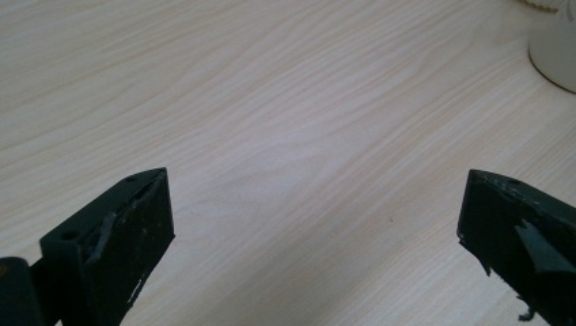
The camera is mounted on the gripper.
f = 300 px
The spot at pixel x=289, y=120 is 0.0 cm above the work surface.
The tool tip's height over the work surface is 8.1 cm.
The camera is 18.6 cm above the work surface.
